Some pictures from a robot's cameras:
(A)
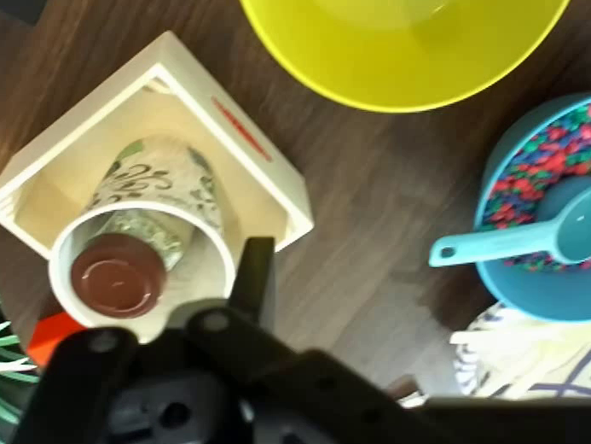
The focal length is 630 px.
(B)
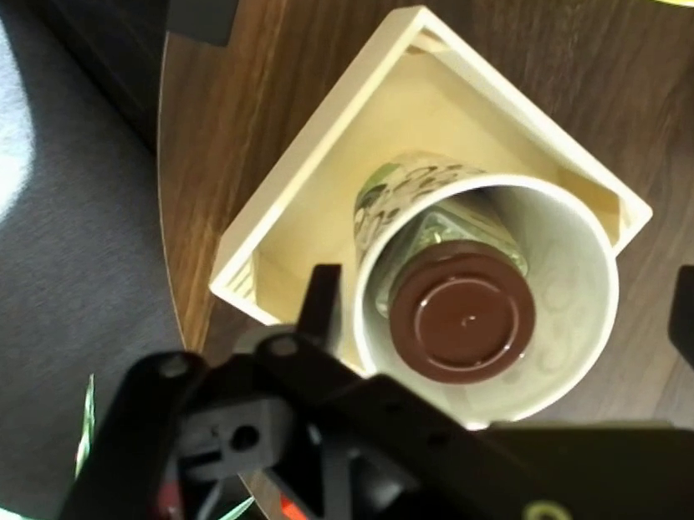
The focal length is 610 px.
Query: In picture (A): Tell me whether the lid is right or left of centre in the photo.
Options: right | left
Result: left
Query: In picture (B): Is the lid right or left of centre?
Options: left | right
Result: right
